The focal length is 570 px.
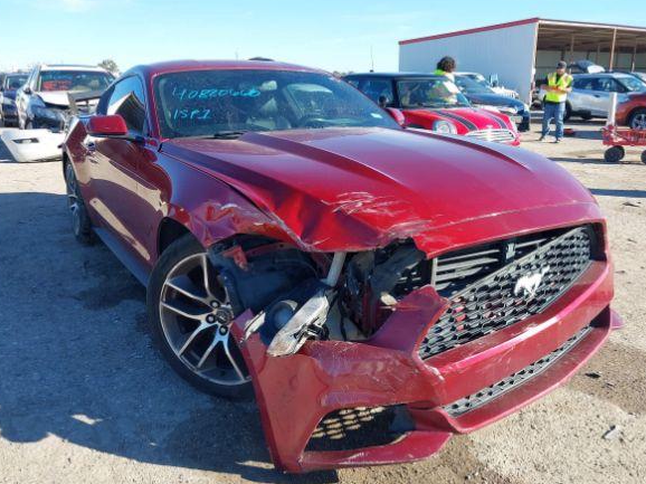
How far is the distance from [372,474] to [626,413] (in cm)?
129

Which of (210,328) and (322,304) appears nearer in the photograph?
(322,304)

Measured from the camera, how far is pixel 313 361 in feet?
6.37

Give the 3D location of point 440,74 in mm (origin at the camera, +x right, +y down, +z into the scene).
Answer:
(2082, -2958, 10129)

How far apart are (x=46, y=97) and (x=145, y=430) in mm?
9349

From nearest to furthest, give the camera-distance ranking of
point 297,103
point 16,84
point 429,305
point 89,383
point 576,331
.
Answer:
point 429,305 → point 576,331 → point 89,383 → point 297,103 → point 16,84

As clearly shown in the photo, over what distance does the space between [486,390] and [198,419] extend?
1308 millimetres

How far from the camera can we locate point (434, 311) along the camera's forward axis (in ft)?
6.22

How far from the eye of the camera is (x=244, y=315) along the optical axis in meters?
2.14

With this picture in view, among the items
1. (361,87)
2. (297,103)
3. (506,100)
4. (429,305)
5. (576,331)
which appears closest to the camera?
(429,305)

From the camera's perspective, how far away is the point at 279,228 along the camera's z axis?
83.9 inches

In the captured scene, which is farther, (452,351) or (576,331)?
(576,331)

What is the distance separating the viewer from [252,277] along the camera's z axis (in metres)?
2.28

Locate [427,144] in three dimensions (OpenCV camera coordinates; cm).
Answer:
(55, -51, 303)

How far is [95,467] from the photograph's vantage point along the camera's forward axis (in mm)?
2331

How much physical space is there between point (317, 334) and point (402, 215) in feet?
1.77

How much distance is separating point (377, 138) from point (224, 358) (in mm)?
1452

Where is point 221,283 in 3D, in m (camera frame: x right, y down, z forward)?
(-0.41, 0.17, 2.34)

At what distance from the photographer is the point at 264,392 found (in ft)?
6.74

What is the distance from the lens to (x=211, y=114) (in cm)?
344

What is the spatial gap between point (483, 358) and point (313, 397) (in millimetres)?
631

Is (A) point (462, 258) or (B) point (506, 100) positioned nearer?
(A) point (462, 258)

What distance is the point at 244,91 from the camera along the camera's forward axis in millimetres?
3691
